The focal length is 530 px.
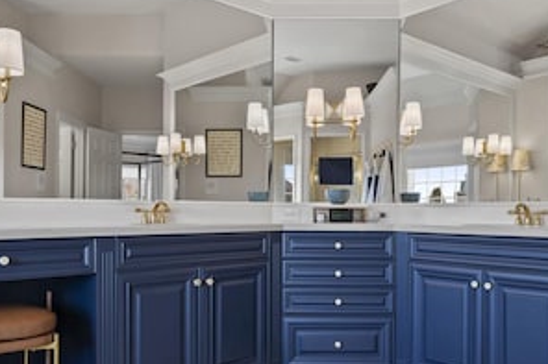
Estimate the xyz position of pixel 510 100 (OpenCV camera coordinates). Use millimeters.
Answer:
(1337, -455, 2922)

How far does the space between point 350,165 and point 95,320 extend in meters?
1.84

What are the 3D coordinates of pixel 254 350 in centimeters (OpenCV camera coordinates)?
(-10, 91, 282)

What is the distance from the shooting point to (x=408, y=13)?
3396mm

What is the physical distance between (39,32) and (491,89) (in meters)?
2.41

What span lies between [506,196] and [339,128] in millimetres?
1111

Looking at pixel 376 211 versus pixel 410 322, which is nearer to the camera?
pixel 410 322

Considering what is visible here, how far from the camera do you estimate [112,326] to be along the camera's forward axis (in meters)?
2.30

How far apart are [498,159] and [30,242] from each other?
2408 mm

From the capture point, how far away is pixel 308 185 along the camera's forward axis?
3.43 m

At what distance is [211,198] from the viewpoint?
3.23 meters

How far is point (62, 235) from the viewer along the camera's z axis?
2.17 metres

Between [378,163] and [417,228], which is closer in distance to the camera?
[417,228]

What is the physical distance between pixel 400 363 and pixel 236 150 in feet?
5.24

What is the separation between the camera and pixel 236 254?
2.77m

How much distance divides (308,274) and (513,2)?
1.90m

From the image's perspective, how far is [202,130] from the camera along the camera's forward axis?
10.5ft

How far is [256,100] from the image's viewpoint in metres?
3.39

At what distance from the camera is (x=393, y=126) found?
3389 mm

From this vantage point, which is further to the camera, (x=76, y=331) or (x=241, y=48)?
(x=241, y=48)

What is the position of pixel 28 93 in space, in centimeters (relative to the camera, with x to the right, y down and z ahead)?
(-113, -41, 255)
